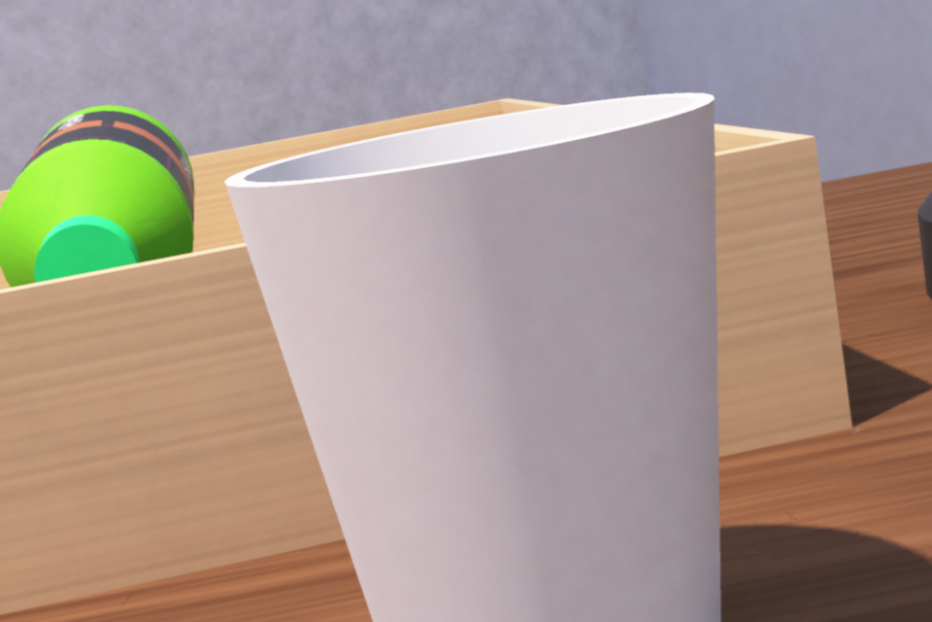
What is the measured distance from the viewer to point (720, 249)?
37.1 centimetres

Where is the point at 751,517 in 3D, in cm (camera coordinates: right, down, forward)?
(6.3, 4.6, 33.4)

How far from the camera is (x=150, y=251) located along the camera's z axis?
474 millimetres

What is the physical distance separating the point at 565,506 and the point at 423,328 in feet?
0.117

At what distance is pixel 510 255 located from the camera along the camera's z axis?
0.217 m

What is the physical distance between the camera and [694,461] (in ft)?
0.794

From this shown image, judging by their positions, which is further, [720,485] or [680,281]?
[720,485]

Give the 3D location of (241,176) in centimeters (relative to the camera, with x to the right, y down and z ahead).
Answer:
(-3.8, -2.3, 25.4)

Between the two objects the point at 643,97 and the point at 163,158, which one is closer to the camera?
the point at 643,97

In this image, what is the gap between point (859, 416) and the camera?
39.2 cm

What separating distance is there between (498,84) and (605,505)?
3949 millimetres

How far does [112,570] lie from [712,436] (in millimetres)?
172

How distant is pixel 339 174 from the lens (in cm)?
28.1

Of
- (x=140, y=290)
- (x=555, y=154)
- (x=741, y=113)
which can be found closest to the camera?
(x=555, y=154)

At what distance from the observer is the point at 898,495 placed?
0.332 m

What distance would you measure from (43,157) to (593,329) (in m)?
0.307

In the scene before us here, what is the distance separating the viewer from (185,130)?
3715 millimetres

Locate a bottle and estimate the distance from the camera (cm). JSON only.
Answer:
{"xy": [98, 198], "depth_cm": 46.7}
